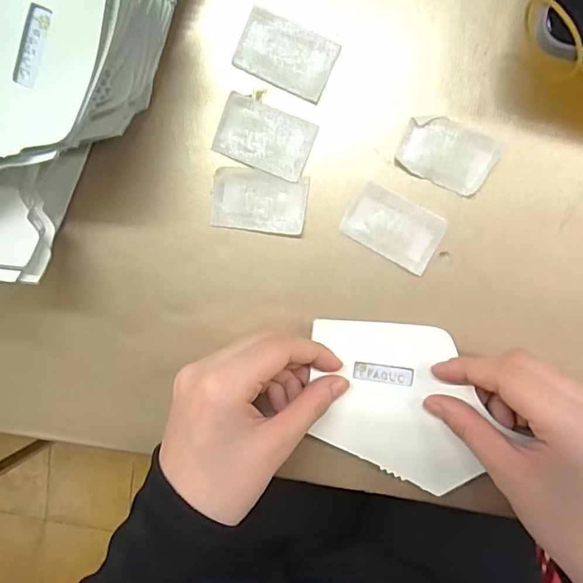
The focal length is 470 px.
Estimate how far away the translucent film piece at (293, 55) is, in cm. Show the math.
Edges: (241, 33), (331, 73)
Actual span ≈ 5.5 cm
Span in the image = √((331 - 241)² + (73 - 33)²) = 98 px
Depth = focal length · actual span / span in the image = 470 · 5.5 / 98 = 26.4 cm
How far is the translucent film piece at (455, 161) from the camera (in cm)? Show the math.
Edges: (404, 133), (491, 171)
Actual span ≈ 5.3 cm
Span in the image = √((491 - 404)² + (171 - 133)²) = 95 px
Depth = focal length · actual span / span in the image = 470 · 5.3 / 95 = 26.2 cm
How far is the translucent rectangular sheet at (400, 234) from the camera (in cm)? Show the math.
Edges: (352, 202), (436, 250)
Actual span ≈ 5.6 cm
Span in the image = √((436 - 352)² + (250 - 202)²) = 97 px
Depth = focal length · actual span / span in the image = 470 · 5.6 / 97 = 27.1 cm
